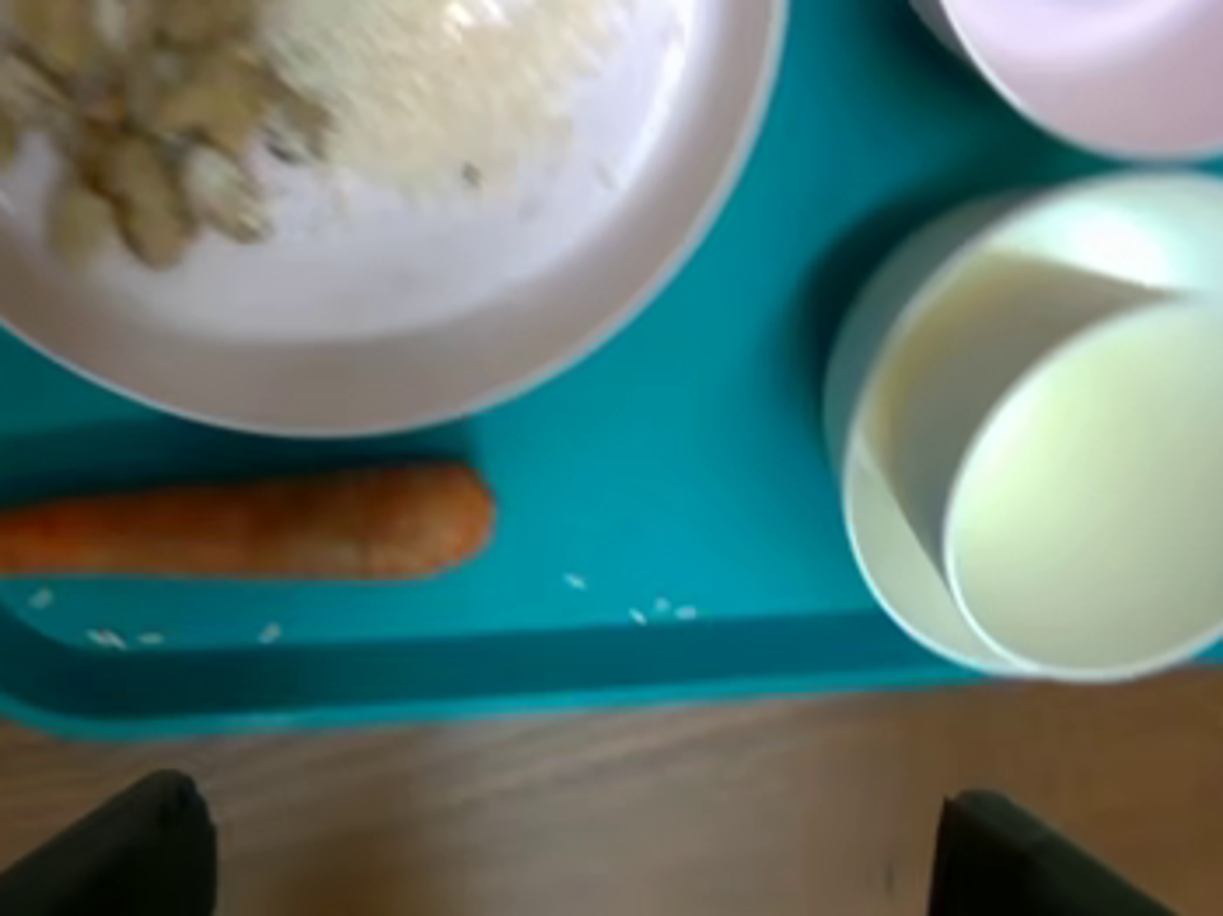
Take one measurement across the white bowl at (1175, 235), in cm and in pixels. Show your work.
Physical span ≈ 9.8 cm
Edges: (1088, 183), (1088, 676)
Span in pixels = 676 - 183 = 493 px
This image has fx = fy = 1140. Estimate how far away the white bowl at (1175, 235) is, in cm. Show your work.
Distance from the camera = focal length · physical span / span in pixels = 1140 · 9.8 / 493 = 22.7 cm
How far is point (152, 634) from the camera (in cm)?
28.2
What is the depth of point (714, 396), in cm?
28.2
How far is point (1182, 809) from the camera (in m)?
0.371
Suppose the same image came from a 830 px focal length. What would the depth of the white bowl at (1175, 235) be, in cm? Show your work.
Distance from the camera = focal length · physical span / span in pixels = 830 · 9.8 / 493 = 16.5 cm
